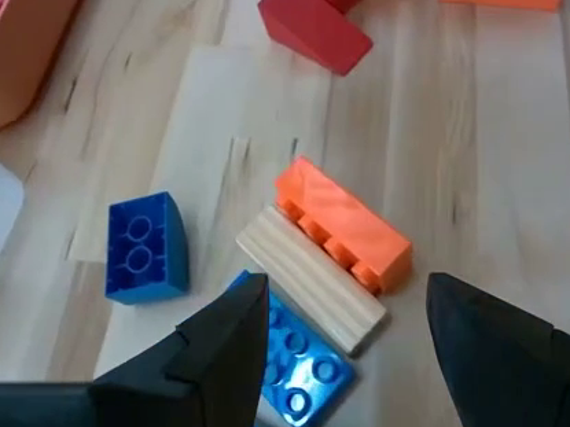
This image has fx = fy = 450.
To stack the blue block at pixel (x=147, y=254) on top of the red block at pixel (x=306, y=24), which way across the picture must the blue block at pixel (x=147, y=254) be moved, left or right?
Right.
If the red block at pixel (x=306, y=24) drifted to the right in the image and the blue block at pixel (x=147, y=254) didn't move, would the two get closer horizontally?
No.
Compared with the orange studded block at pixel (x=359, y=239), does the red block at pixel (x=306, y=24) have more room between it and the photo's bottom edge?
Yes.
